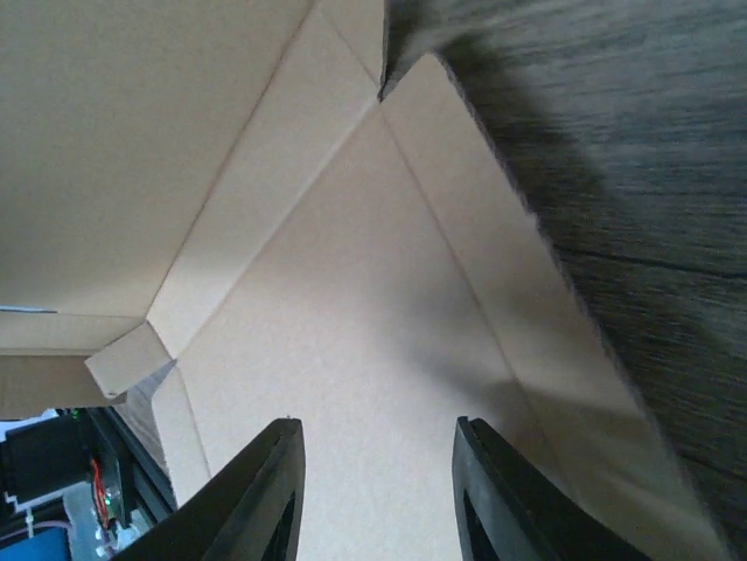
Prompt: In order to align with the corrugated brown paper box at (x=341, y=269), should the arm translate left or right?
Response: left

